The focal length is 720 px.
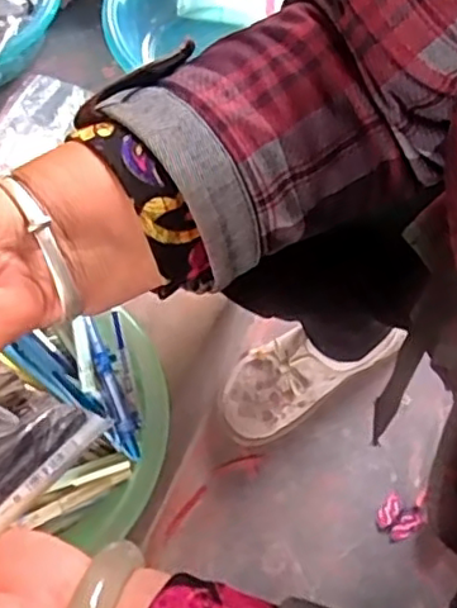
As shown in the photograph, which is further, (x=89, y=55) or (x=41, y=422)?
(x=89, y=55)

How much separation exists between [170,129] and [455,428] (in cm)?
23.2

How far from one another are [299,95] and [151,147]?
7.6cm

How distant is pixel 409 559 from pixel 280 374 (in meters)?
0.223

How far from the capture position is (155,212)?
11.63 inches

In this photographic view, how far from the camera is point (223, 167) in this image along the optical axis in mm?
305

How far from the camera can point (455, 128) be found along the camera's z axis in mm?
307

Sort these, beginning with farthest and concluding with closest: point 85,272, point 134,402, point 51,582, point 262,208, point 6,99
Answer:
1. point 6,99
2. point 134,402
3. point 262,208
4. point 85,272
5. point 51,582

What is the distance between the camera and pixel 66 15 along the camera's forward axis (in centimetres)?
77.6

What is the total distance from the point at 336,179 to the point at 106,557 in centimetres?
19.3

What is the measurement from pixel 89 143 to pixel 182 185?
0.042 meters

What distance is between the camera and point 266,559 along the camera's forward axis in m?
0.755

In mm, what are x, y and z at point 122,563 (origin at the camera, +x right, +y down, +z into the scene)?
(-37, 91, 269)

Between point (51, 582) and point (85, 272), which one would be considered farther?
point (85, 272)

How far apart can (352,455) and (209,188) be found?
547 mm

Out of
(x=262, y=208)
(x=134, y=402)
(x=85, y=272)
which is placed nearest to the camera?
(x=85, y=272)

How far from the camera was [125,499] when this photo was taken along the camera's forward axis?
1.739 ft

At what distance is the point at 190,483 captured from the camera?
0.779 meters

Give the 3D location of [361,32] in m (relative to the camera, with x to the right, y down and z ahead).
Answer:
(0.061, -0.126, 0.318)

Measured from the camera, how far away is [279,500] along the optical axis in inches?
30.61

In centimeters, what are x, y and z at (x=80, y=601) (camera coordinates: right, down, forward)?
(-4.9, 9.7, 25.4)

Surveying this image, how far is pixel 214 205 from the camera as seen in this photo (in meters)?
0.306
